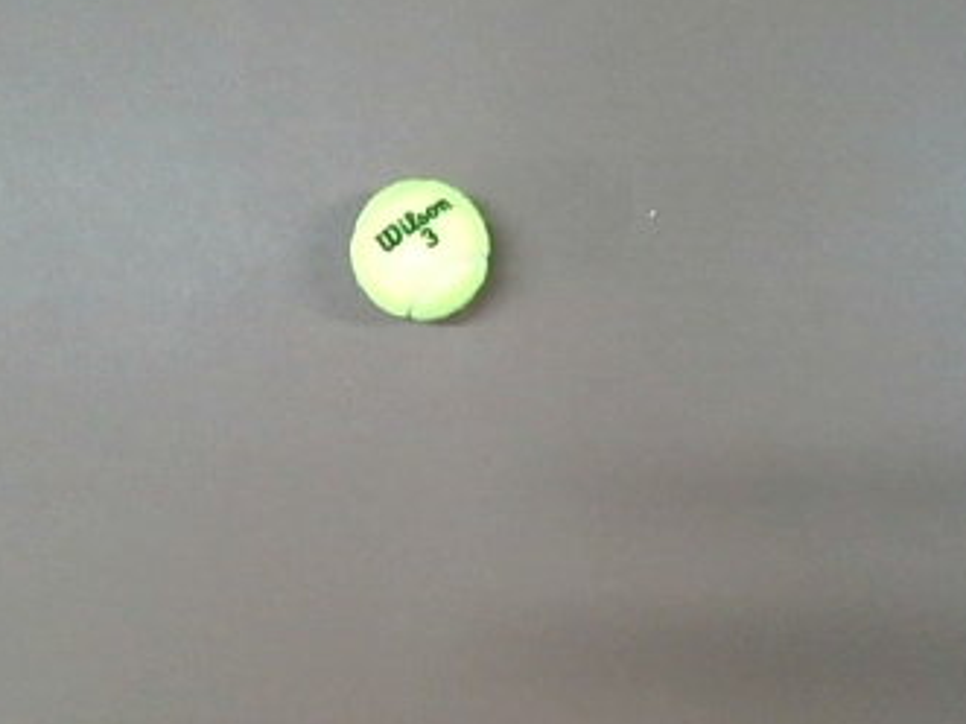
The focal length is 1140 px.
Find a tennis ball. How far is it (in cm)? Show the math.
Pixel: (421, 235)
Edge pixels: (351, 249), (488, 249)
Apparent span = 488 - 351 = 137 px
Real span ≈ 6.7 cm
Distance from the camera = focal length · real span / apparent span = 1140 · 6.7 / 137 = 55.8 cm
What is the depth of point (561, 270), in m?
0.598
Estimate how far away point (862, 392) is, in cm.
60.7
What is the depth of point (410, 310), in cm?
56.0
